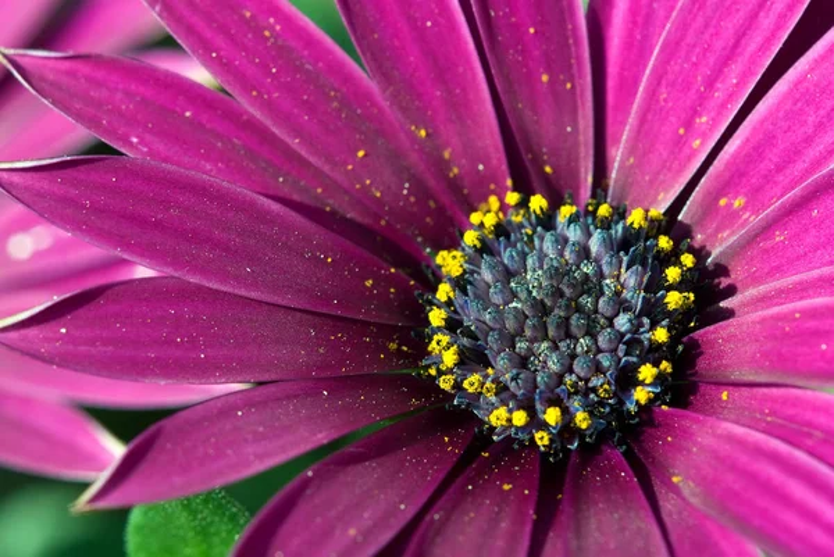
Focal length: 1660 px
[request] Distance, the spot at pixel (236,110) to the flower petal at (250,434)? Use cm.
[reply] 2.3 cm
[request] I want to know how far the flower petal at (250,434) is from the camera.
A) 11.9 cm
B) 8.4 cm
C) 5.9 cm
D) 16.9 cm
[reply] B
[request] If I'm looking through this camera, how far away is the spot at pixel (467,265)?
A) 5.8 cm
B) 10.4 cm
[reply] B
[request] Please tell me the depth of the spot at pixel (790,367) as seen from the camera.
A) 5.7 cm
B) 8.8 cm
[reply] B
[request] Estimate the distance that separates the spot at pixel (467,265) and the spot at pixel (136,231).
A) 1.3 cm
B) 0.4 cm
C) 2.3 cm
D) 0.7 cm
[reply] C
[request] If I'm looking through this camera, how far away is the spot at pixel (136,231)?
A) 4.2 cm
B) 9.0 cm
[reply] B
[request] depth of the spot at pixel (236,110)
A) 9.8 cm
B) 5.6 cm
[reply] A
